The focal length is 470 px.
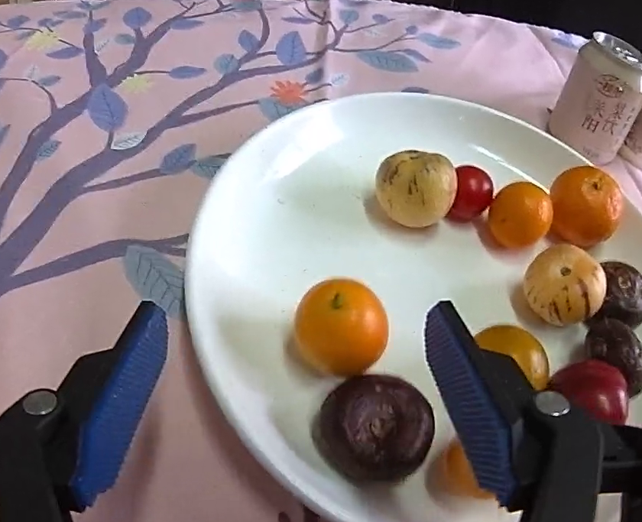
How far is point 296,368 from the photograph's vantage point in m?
0.186

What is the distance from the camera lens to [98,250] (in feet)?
0.683

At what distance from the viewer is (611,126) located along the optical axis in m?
0.292

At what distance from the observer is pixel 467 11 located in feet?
2.911

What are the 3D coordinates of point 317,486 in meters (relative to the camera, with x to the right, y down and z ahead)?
(0.000, 0.070, 0.133)

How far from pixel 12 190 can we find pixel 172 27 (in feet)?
0.688

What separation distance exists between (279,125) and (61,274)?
133 mm

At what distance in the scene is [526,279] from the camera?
211 mm

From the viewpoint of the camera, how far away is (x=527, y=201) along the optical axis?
222 millimetres

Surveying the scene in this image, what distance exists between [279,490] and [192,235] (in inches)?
4.13

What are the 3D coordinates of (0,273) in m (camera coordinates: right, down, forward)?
(-0.155, 0.012, 0.190)

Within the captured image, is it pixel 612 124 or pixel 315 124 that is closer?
pixel 315 124

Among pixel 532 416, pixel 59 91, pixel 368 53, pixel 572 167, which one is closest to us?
pixel 532 416

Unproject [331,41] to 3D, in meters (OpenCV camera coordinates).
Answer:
(0.010, -0.182, 0.363)

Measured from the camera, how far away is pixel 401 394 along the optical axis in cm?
16.1

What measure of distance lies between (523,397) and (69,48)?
0.384 metres

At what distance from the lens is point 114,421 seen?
82mm

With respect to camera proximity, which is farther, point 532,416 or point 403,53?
point 403,53

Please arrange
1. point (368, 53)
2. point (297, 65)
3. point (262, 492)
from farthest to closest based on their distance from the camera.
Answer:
point (368, 53) > point (297, 65) > point (262, 492)

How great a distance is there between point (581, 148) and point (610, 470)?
31.4cm

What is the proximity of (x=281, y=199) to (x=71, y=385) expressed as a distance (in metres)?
0.161

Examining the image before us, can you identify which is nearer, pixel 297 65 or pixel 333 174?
pixel 333 174

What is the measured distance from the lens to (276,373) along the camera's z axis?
0.584ft
